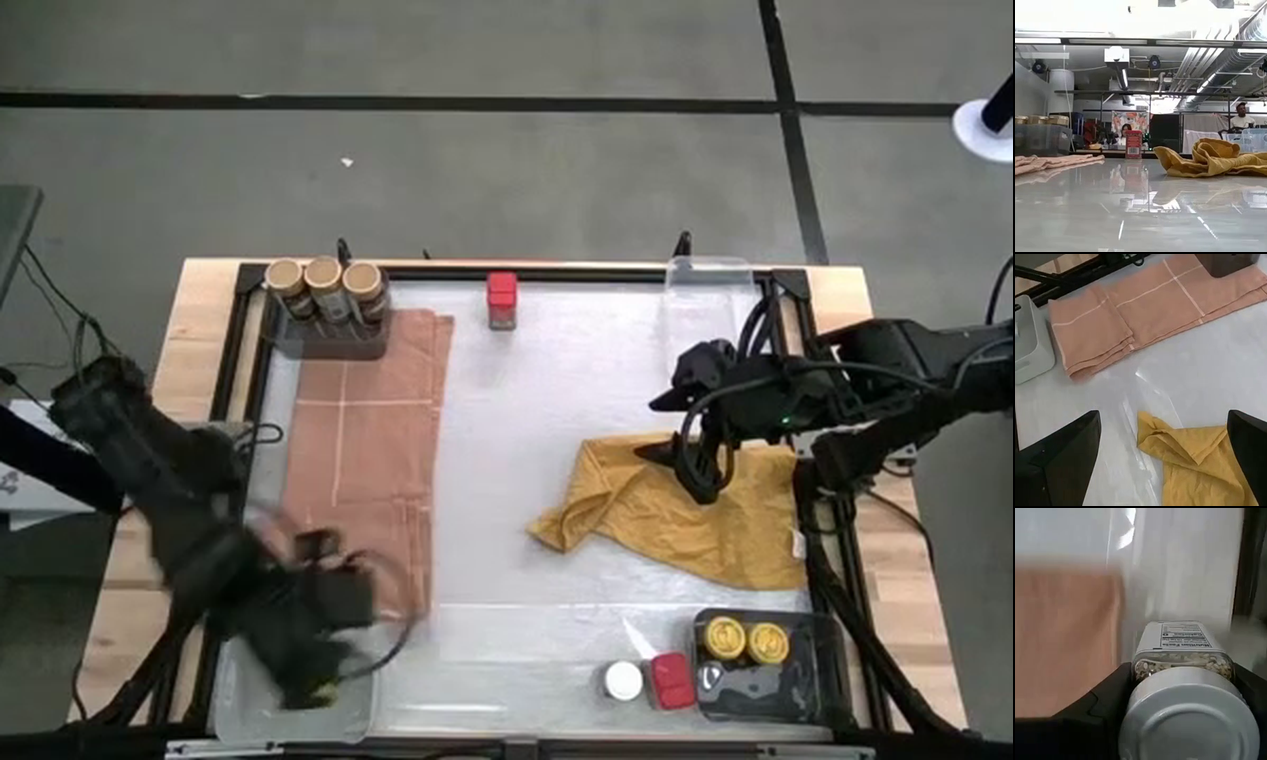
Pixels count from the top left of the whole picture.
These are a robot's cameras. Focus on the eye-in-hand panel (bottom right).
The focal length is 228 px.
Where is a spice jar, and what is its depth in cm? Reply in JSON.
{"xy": [1184, 659], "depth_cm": 9.0}
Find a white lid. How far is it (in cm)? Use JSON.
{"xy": [1187, 717], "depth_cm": 6.7}
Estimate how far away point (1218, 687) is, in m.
0.068
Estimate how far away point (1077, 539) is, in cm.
28.3
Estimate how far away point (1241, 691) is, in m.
0.088
